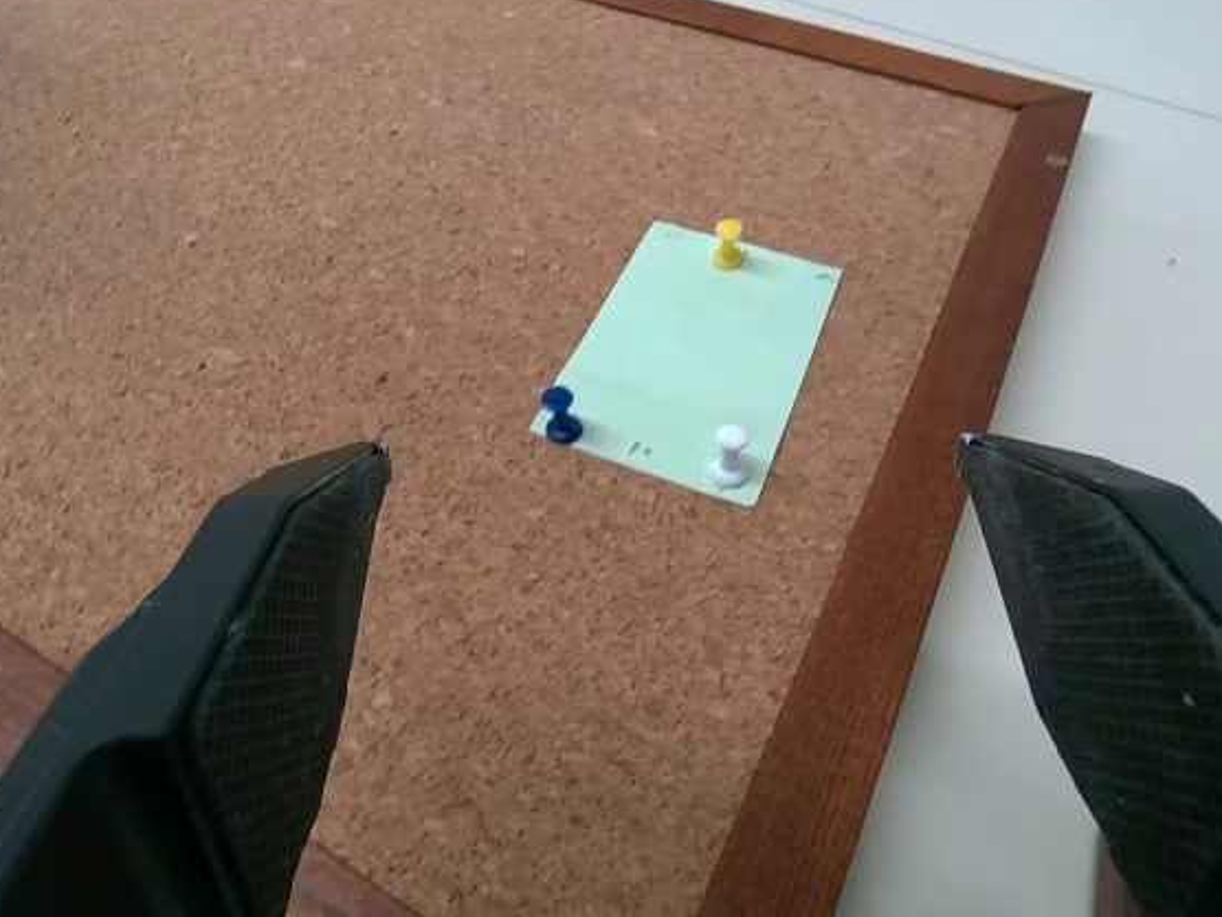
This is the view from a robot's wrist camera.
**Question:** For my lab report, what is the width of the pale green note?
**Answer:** Best guess: 5.1 centimeters.

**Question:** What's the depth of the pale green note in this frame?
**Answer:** Looks like 19.9 centimeters.

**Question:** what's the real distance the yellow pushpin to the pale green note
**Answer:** I'd say 3.3 centimeters.

